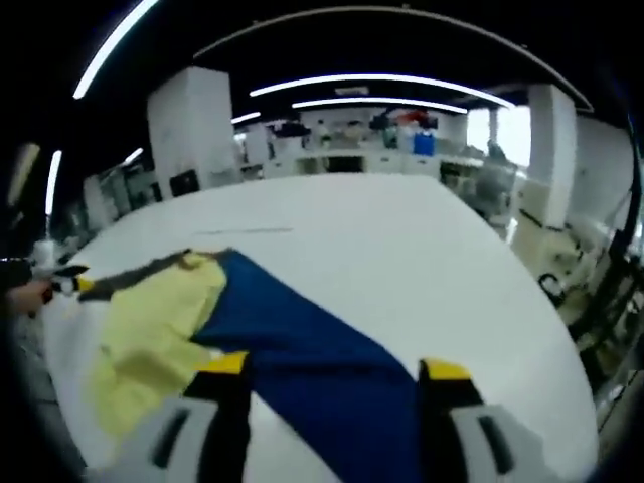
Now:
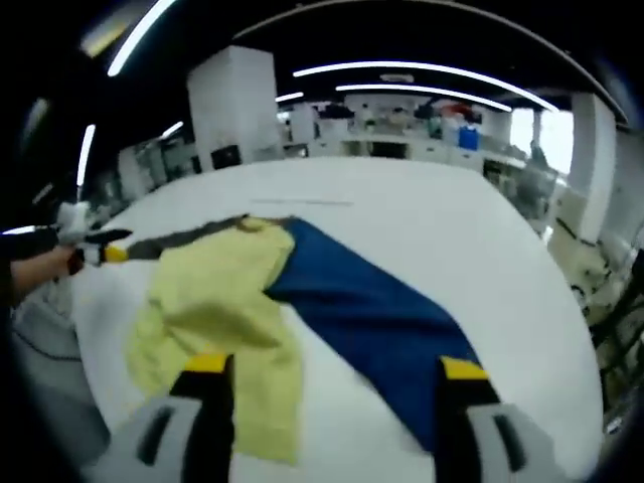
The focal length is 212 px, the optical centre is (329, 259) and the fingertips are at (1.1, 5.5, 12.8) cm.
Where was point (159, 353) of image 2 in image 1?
[115, 400]
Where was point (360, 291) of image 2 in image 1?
[288, 332]
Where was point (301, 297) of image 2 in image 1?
[230, 342]
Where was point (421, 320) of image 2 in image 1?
[352, 362]
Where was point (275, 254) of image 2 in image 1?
[205, 294]
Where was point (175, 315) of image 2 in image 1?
[120, 364]
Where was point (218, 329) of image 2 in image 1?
[155, 378]
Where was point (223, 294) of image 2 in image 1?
[156, 341]
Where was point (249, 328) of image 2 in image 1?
[179, 379]
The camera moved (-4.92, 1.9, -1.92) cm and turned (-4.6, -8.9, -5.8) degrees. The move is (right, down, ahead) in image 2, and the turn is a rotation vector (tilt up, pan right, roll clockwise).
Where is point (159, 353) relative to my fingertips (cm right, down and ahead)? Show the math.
In image 1: (115, 400)
Lens distortion: too large to triangulate
Depth ≈ 17.3 cm
Right of the camera ≈ -20.4 cm
Down from the camera ≈ 11.3 cm
From the fingertips = (right, down, depth) − fingertips = (-20.4, 11.3, 17.3) − (1.1, 5.5, 12.8) = (-21.5, 5.8, 4.5) cm
Between the fingers? no
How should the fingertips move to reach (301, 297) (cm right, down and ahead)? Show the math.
In image 1: (230, 342)
Lens distortion: too large to triangulate
Depth ≈ 23.0 cm
Right of the camera = (x − centre x) × depth ÷ focal length = (301 − 329) × 23.0 ÷ 212 = -3.0 cm
Down from the camera = (y − centre y) × depth ÷ focal length = (297 − 259) × 23.0 ÷ 212 = 4.1 cm
From the fingertips = (right, down, depth) − fingertips = (-3.0, 4.1, 23.0) − (1.1, 5.5, 12.8) = (-4.1, -1.4, 10.2) cm
Between the fingers? no
